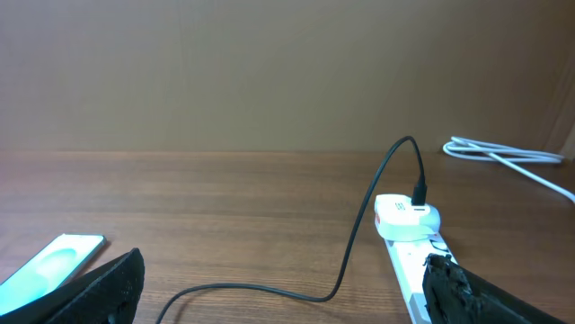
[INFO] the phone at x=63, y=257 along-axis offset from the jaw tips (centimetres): 19.4
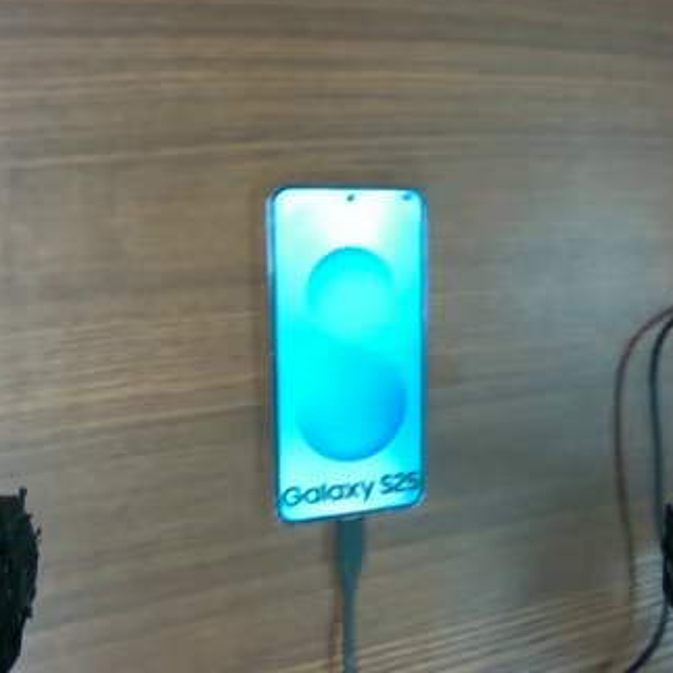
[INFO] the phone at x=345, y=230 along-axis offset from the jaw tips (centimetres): 20.4
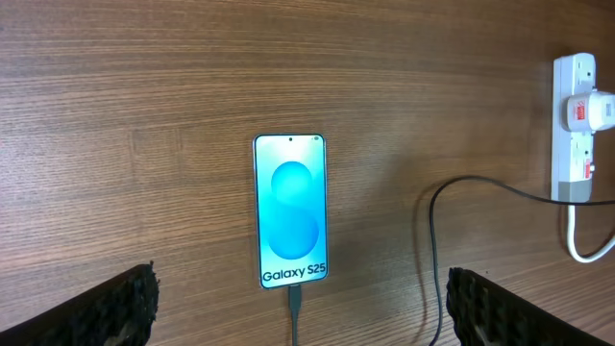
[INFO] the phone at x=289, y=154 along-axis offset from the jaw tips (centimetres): 20.2
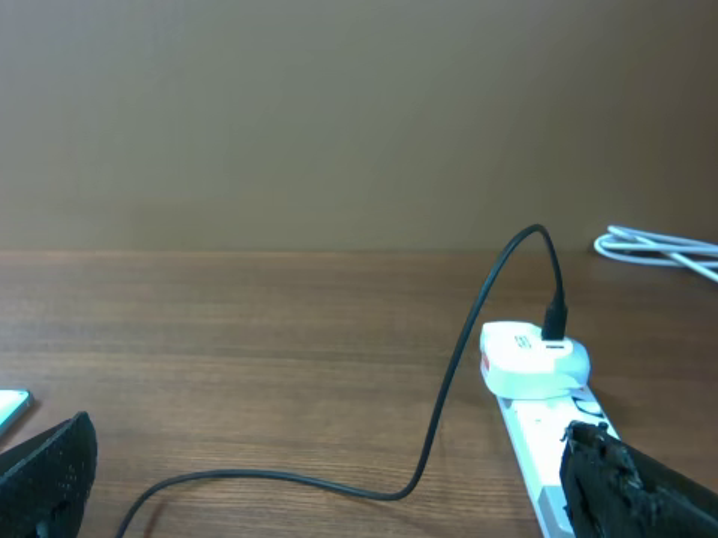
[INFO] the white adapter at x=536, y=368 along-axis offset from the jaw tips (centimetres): 20.0
